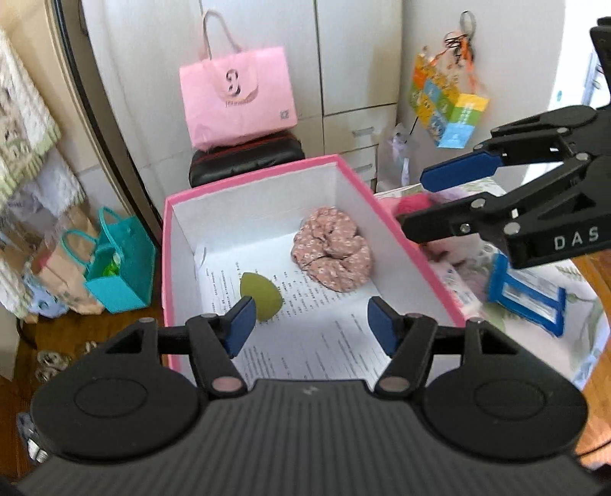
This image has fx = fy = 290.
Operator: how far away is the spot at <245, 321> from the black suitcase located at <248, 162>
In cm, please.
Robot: 72.6 centimetres.
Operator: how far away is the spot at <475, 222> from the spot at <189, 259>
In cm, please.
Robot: 30.3 centimetres.
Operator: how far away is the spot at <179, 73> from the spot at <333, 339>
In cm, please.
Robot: 84.6 centimetres.
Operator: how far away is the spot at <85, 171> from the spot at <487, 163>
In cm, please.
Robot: 124.7 centimetres.
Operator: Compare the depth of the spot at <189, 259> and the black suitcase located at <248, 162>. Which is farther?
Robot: The black suitcase located at <248, 162>.
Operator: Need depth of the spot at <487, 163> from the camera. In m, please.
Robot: 0.159 metres.
